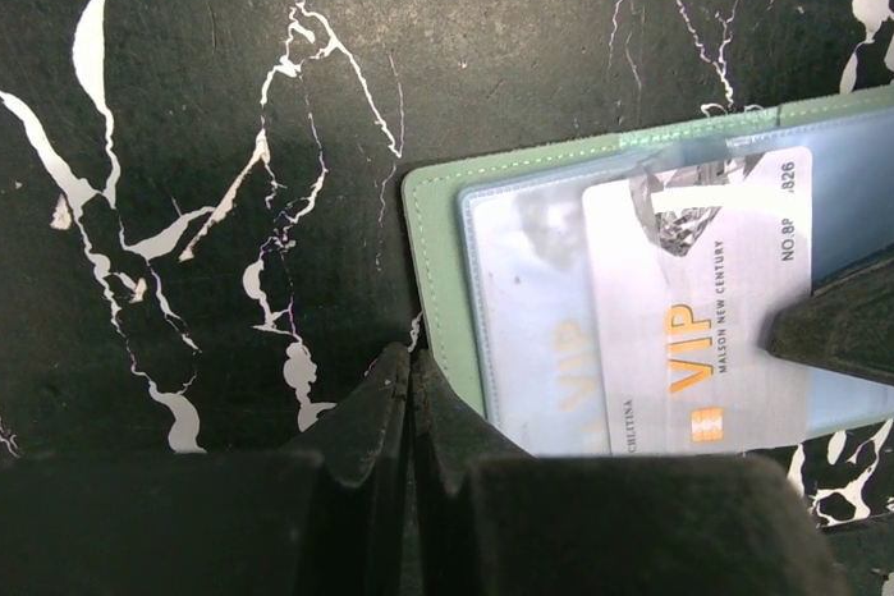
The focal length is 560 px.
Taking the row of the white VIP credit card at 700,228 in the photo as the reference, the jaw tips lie below it.
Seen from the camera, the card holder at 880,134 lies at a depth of 15.4cm.
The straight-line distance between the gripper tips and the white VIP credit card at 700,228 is 8.5cm.
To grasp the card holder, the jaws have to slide right.
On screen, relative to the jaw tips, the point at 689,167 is higher.
